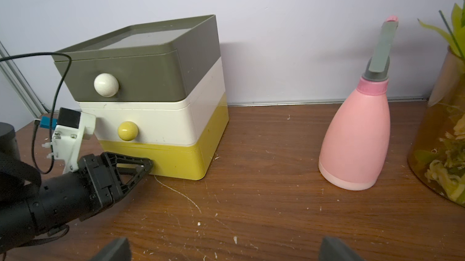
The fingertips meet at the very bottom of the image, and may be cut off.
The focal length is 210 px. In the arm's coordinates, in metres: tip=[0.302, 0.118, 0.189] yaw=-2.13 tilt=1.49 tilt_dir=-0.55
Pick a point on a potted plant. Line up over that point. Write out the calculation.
Potted plant: at (460, 139)
Spot straight below the gripper: below the picture
Offset right in the picture ≈ 0.284 m
Offset up in the picture ≈ 0.159 m
Picture right, in the arm's axes = (cos(yaw), sin(yaw)) = (cos(-2.13), sin(-2.13)) = (-0.531, -0.848)
Picture up, in the arm's axes = (-sin(yaw), cos(yaw)) = (0.848, -0.531)
Move = offset right × picture right + offset up × picture up = 0.284 × (-0.531, -0.848) + 0.159 × (0.848, -0.531) = (-0.016, -0.325) m
Target = tip + move = (0.302, 0.118) + (-0.016, -0.325) = (0.286, -0.207) m
Distance to move = √((-0.016)² + (-0.325)²) = 0.325 m
Already lined up (within 0.02 m)? 0.325 ≥ 0.02, so no
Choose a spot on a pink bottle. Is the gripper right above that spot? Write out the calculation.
Pink bottle: at (355, 136)
Spot straight below the gripper: below the picture
Offset right in the picture ≈ 0.167 m
Offset up in the picture ≈ 0.176 m
Picture right, in the arm's axes = (cos(yaw), sin(yaw)) = (cos(-2.13), sin(-2.13)) = (-0.531, -0.848)
Picture up, in the arm's axes = (-sin(yaw), cos(yaw)) = (0.848, -0.531)
Move = offset right × picture right + offset up × picture up = 0.167 × (-0.531, -0.848) + 0.176 × (0.848, -0.531) = (0.061, -0.235) m
Target = tip + move = (0.302, 0.118) + (0.061, -0.235) = (0.363, -0.117) m
Distance to move = √(0.061² + (-0.235)²) = 0.243 m
Lined up (within 0.02 m)? 0.243 ≥ 0.02, so no
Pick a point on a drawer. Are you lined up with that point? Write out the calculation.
Drawer: at (160, 76)
Spot straight below the gripper: below the picture
Offset right in the picture ≈ -0.071 m
Offset up in the picture ≈ 0.206 m
Picture right, in the arm's axes = (cos(yaw), sin(yaw)) = (cos(-2.13), sin(-2.13)) = (-0.531, -0.848)
Picture up, in the arm's axes = (-sin(yaw), cos(yaw)) = (0.848, -0.531)
Move = offset right × picture right + offset up × picture up = -0.071 × (-0.531, -0.848) + 0.206 × (0.848, -0.531) = (0.212, -0.049) m
Target = tip + move = (0.302, 0.118) + (0.212, -0.049) = (0.514, 0.069) m
Distance to move = √(0.212² + (-0.049)²) = 0.218 m
Lined up (within 0.02 m)? 0.218 ≥ 0.02, so no
